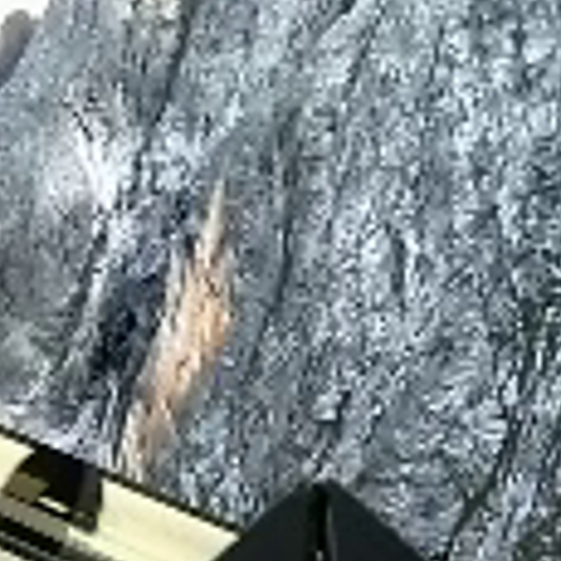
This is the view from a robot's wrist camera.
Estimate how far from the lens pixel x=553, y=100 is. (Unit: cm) Roughly 55.8 cm.
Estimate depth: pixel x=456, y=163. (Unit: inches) Looks like 22.5 in.
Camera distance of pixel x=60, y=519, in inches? It's about 25.6 in away.
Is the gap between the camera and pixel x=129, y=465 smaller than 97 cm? yes
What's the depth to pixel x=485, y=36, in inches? It's about 22.6 in away.
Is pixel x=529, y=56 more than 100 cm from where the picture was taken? no
